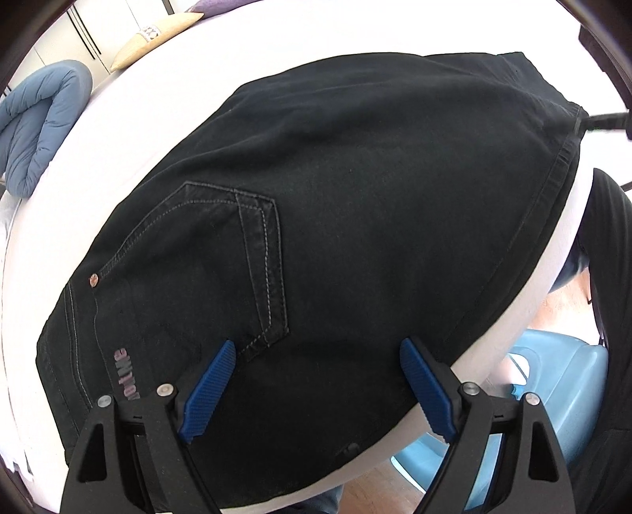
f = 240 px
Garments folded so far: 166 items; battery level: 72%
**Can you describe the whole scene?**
A black piece of clothing with a pocket and metal rivets lies spread out in front of two dark gripper fingers with blue pads. Pillows and a folded blue padded item sit near the top left. At the lower right there is a light blue plastic seat, and someone's dark-clothed leg is at the right edge.

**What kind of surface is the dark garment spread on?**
It is spread on a smooth white surface.

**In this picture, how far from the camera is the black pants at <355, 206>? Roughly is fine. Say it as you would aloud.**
Thirteen centimetres

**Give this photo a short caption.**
A gripper with blue pads reaches over a black garment with a stitched pocket.

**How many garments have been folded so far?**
So far, 166 items have been folded.

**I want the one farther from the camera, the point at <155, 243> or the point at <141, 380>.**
The point at <155, 243>

